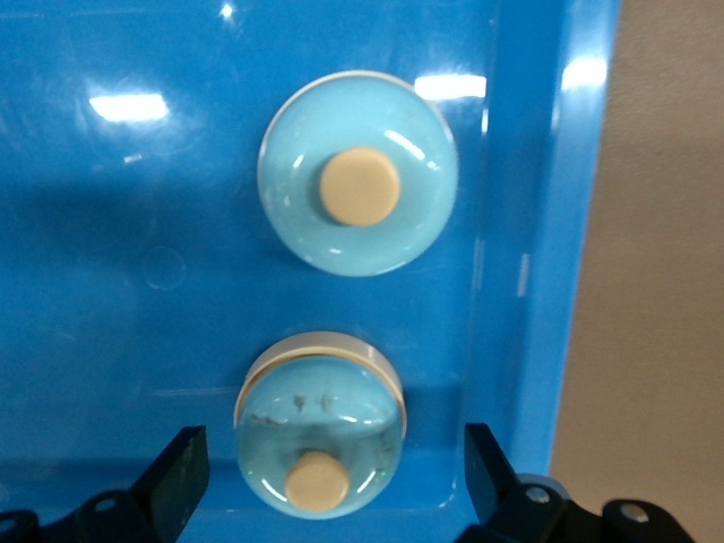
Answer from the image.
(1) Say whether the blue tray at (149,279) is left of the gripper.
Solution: yes
